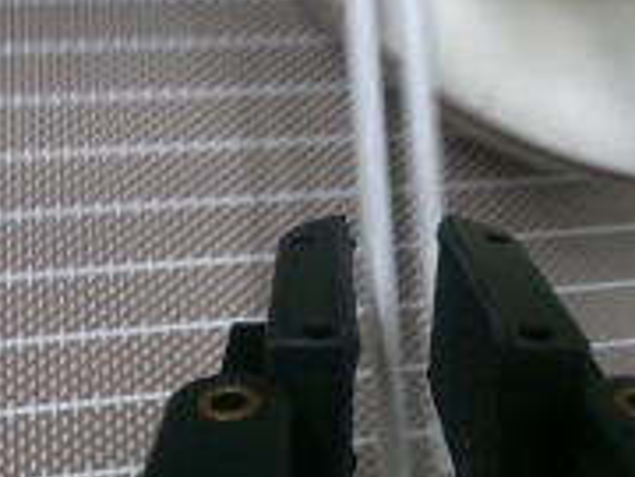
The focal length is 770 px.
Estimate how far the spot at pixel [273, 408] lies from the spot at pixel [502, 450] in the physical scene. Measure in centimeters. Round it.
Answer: 2 cm.
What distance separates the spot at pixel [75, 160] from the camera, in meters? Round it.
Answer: 0.16 m.
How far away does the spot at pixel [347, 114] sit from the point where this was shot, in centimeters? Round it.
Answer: 17 cm.
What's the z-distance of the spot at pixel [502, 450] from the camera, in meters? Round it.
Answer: 0.07 m.
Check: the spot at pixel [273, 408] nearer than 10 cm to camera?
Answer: Yes.
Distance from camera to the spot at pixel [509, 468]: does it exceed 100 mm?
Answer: No.
